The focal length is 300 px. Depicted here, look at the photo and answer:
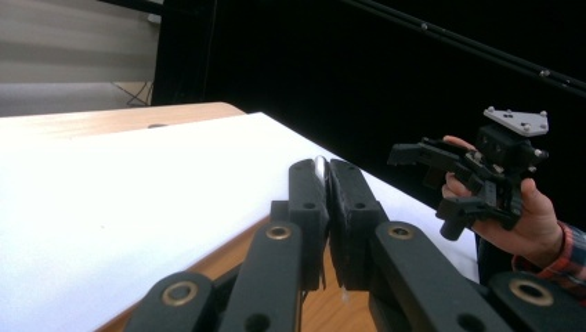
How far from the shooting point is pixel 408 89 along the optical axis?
3.684 feet

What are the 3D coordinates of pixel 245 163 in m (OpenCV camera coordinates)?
(-0.072, -0.004, 0.454)

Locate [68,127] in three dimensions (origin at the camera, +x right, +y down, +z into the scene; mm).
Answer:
(-298, -51, 395)

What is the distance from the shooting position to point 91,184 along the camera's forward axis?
0.30 meters

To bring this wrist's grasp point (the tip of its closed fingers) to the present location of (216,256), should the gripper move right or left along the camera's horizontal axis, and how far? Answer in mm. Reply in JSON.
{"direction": "left", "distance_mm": 79}

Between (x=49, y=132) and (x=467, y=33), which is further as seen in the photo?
(x=467, y=33)

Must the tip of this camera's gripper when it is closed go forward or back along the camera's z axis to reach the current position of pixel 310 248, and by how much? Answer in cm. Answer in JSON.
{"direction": "back", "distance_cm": 3.3}

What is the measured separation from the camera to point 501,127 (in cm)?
32.6

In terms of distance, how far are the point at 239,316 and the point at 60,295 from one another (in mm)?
223

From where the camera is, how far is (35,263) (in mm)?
213

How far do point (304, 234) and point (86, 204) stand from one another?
276 millimetres

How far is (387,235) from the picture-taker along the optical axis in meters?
0.07

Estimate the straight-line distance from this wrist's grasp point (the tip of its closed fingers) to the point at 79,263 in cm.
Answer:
21.5

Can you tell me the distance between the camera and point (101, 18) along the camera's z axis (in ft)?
4.16

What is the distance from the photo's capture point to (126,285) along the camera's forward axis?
0.735ft

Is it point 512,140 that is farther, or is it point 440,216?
point 512,140

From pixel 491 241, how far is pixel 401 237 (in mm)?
392

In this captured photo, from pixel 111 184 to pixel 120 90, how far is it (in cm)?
175.8

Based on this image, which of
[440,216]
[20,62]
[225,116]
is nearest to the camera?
[440,216]

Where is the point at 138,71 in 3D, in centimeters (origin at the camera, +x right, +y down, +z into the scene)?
(-80.5, -49.6, 155.5)

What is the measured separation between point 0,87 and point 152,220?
1621mm

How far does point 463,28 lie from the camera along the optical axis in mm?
1005

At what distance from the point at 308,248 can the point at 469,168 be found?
0.33 m

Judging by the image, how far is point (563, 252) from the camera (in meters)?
0.34

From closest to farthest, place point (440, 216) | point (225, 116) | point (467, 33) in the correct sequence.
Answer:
point (440, 216), point (225, 116), point (467, 33)

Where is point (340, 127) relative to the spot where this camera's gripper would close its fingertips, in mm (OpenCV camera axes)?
(192, -171, 1169)
